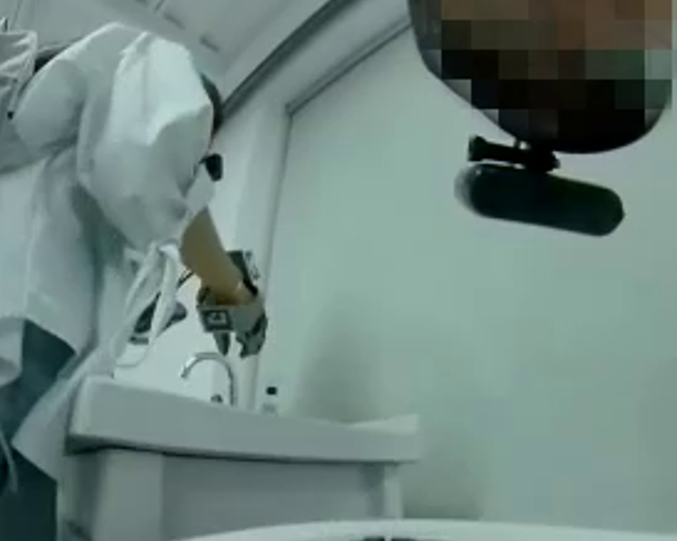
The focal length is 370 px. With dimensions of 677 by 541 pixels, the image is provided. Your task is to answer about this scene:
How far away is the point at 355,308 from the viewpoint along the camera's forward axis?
42.35 inches

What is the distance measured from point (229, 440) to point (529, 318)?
63.1 cm

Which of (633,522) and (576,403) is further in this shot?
(576,403)

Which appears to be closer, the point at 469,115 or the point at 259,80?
the point at 469,115

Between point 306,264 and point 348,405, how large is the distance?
1.896ft

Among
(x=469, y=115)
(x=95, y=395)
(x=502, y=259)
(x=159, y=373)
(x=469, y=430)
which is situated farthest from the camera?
(x=159, y=373)

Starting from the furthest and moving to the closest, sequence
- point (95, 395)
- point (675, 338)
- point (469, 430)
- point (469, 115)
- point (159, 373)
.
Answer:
point (159, 373) > point (469, 115) > point (469, 430) > point (675, 338) > point (95, 395)

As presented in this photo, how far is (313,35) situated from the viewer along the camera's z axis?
1.919 m

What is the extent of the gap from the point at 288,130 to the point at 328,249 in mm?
1028

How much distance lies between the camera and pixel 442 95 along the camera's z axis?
1.277 metres

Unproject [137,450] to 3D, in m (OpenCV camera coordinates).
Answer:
(-0.187, 0.153, 0.298)

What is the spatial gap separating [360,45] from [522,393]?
1.860 m

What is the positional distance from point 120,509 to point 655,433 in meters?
0.750

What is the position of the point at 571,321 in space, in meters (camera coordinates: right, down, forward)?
(0.456, 0.085, 0.644)

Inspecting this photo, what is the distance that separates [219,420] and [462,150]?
3.339ft

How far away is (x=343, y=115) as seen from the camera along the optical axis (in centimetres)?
168.9

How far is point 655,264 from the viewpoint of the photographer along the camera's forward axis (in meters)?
0.577

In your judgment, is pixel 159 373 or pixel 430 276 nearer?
pixel 430 276

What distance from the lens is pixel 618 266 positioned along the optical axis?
24.73 inches

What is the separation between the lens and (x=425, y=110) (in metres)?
1.296

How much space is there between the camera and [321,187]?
152.1cm

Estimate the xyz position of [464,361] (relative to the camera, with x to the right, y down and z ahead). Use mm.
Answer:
(275, 193, 764)

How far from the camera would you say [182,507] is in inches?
12.69
